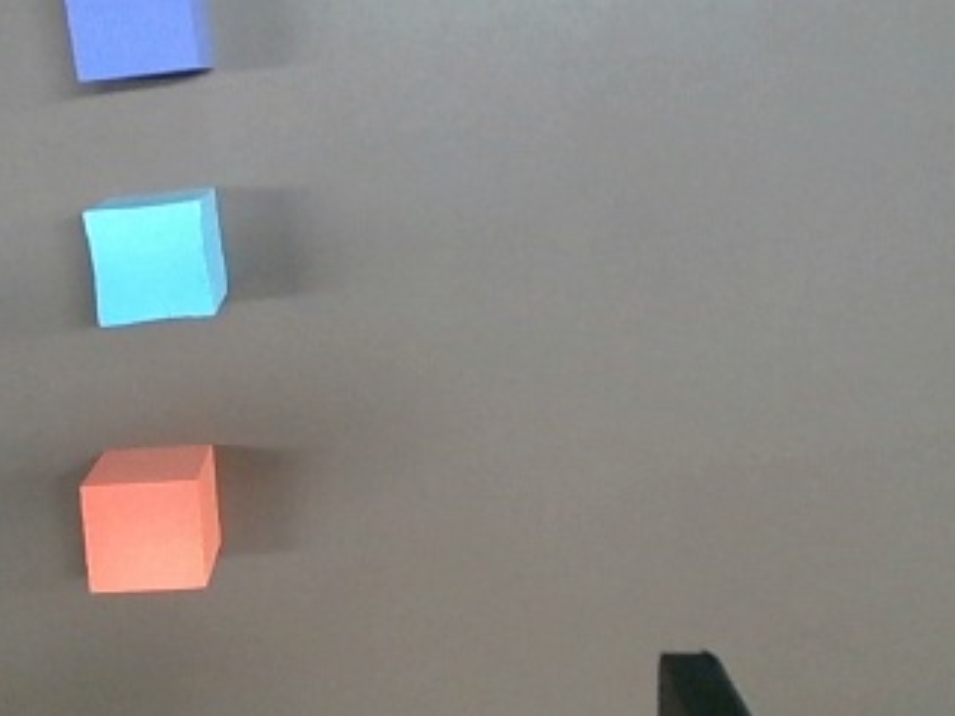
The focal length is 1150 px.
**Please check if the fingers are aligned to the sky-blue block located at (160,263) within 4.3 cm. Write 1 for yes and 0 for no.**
0

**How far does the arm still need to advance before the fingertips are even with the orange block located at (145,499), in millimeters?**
419 mm

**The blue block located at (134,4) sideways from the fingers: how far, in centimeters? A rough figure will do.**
Left 11 cm

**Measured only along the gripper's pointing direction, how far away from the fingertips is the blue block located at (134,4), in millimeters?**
401 mm

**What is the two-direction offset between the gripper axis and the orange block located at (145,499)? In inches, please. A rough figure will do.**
Left 5 in, down 4 in

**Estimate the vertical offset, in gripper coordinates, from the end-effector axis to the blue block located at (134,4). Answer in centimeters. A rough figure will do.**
Up 14 cm

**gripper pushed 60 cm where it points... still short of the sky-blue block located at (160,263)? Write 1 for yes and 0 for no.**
0

